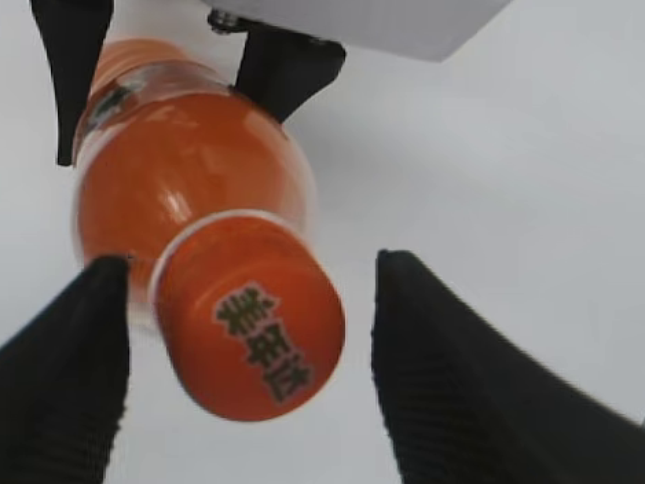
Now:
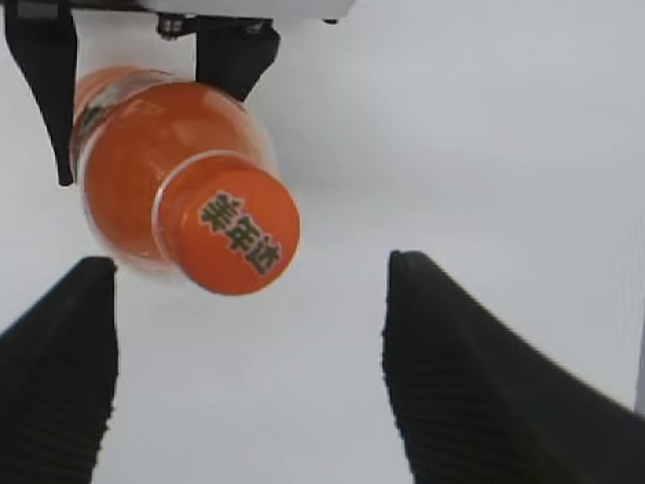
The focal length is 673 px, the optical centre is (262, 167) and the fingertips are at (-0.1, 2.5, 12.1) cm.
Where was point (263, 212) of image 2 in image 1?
[299, 317]
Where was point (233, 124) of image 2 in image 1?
[274, 162]
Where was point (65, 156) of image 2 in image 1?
[69, 134]
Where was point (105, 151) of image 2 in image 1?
[116, 157]
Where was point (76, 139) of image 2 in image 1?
[86, 121]
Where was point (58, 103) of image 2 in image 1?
[74, 81]
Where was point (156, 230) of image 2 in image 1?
[153, 294]
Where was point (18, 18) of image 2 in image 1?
out of view
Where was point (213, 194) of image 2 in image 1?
[240, 284]
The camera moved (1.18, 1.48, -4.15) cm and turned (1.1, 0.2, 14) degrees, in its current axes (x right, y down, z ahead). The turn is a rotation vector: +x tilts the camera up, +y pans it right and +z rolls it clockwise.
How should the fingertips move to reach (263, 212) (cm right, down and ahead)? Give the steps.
Same point in image 1: (299, 317)
Lens distortion: small
With the camera's turn undone = (299, 317) rotated by (-1.1, -0.2, -14) degrees = (334, 317)
Parallax in y = 317 − 212 = 105 px
Pixels from centre = 317 − 167 = 150 px
Depth = (focal length × move down − pixels from centre × move ahead) ÷ parallax = (673 × 1.48 − 150 × (-4.15)) ÷ 105 = (996.04 − (-622.5)) ÷ 105 = 1618.54 ÷ 105 = 15.4 cm
Right of the camera = (x − centre x) × depth ÷ focal length = (263 − 262) × 15.4 ÷ 673 = 0.0 cm
Down from the camera = (y − centre y) × depth ÷ focal length = (212 − 167) × 15.4 ÷ 673 = 1.0 cm
From the fingertips = (right, down, depth) − fingertips = (0.0, 1.0, 15.4) − (-0.1, 2.5, 12.1) = (0.1, -1.5, 3.3) cm
Between the fingers? no
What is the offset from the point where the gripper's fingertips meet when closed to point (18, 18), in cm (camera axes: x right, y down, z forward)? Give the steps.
Same point in image 1: out of view, so can't triangulate
Depth by eye ≈ 25.1 cm
Right of the camera = (x − centre x) × depth ÷ focal length = (18 − 262) × 25.1 ÷ 673 = -9.1 cm
Down from the camera = (y − centre y) × depth ÷ focal length = (18 − 167) × 25.1 ÷ 673 = -5.6 cm
From the fingertips = (right, down, depth) − fingertips = (-9.1, -5.6, 25.1) − (-0.1, 2.5, 12.1) = (-9.0, -8.1, 13.0) cm
Between the fingers? no
